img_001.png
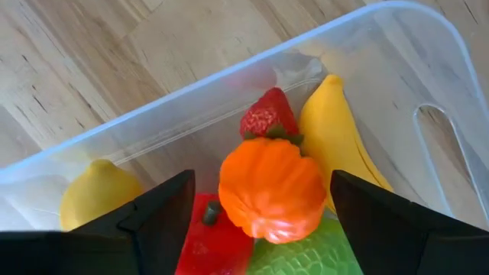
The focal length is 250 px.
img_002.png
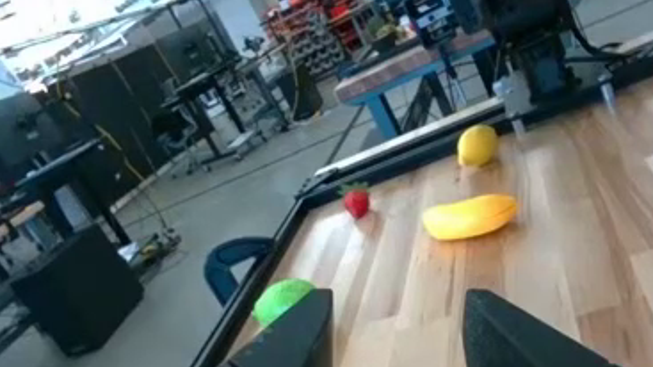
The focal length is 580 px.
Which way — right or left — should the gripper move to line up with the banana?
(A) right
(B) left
A
